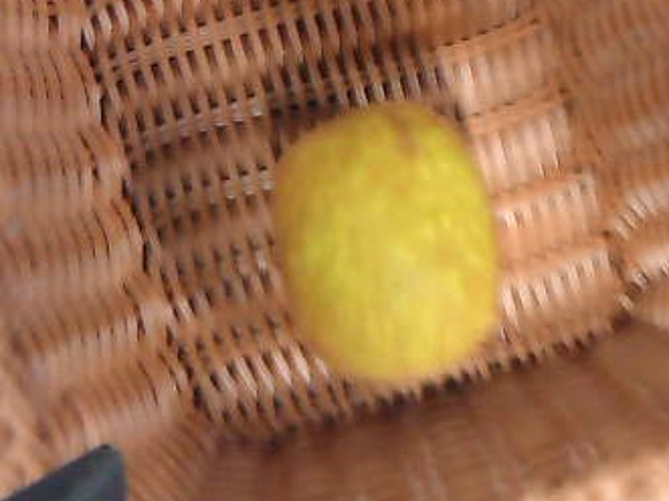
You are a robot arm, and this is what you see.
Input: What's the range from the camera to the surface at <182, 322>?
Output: ~27.3 centimetres
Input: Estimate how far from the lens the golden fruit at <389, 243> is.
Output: ~22.4 centimetres
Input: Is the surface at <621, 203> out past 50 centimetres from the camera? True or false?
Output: false
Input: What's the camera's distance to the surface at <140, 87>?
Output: ~27.8 centimetres
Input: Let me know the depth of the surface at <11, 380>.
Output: ~22.3 centimetres
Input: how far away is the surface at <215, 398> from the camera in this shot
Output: ~27.1 centimetres
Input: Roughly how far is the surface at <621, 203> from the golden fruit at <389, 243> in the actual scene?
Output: ~7.5 centimetres
